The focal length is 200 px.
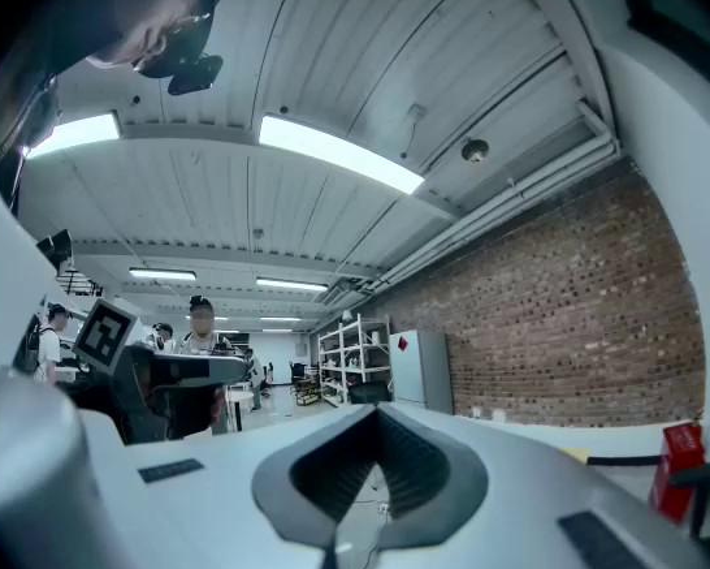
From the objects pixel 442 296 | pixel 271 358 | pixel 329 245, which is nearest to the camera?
pixel 442 296

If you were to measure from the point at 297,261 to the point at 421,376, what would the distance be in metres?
2.41

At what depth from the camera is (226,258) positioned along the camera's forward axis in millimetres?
2622

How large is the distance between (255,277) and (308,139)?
315.6 centimetres

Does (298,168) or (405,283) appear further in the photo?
(405,283)

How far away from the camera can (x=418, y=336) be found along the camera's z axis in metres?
2.04

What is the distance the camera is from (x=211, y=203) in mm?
1874

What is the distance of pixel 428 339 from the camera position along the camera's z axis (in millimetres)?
2111

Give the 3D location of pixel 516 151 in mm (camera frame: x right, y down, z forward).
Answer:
(1423, -1281, 1278)

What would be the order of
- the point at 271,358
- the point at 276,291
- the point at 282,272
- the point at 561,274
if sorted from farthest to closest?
1. the point at 271,358
2. the point at 276,291
3. the point at 282,272
4. the point at 561,274

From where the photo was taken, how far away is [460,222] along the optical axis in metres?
1.82

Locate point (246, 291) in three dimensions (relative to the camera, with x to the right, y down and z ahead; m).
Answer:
(-2.480, 0.111, 4.273)

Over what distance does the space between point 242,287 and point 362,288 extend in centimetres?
260.8

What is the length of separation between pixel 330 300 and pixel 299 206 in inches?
101.12

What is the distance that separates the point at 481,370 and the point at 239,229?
335.3 cm

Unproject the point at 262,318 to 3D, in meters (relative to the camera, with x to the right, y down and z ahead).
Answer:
(-2.525, 0.870, 5.080)

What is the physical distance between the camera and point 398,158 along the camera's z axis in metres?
1.53

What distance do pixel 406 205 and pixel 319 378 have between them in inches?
183.52

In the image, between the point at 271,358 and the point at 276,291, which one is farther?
the point at 271,358

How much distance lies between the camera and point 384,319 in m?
3.50

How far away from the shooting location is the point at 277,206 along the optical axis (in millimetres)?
2067

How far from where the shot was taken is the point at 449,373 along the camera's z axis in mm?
2114
